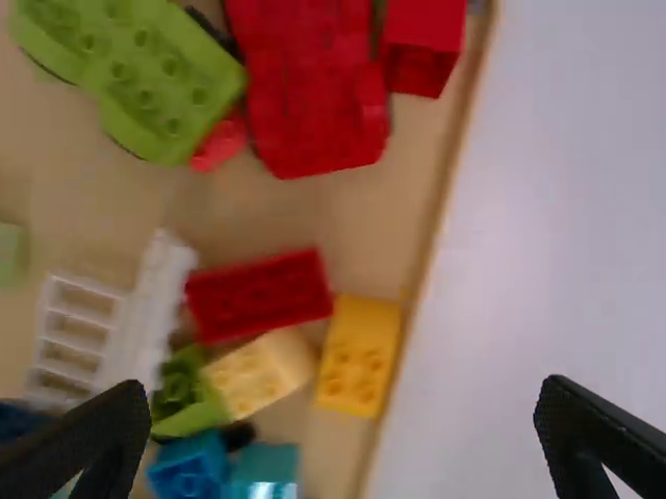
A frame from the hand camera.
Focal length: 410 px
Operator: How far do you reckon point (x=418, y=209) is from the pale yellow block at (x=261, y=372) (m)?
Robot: approximately 0.109 m
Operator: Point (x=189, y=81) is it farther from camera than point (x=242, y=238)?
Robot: no
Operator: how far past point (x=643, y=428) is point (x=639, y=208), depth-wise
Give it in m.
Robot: approximately 0.132 m
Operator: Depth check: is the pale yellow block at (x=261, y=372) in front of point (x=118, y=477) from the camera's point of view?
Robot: no
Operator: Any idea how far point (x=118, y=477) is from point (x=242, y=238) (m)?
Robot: approximately 0.131 m
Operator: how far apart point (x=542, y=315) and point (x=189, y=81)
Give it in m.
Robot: approximately 0.198 m
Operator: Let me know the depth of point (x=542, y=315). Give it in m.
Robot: approximately 0.210 m
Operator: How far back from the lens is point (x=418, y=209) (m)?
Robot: approximately 0.198 m
